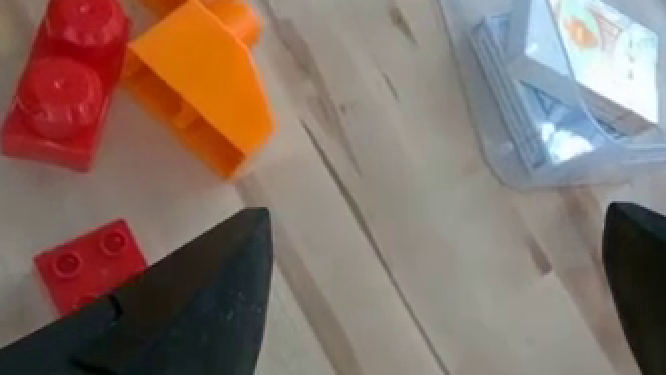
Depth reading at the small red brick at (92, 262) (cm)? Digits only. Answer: 23.2
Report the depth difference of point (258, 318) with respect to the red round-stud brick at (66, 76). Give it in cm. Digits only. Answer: -13.0
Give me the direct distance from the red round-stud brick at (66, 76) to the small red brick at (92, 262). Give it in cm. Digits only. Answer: 6.4
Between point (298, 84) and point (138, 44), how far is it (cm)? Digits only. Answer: 8.3
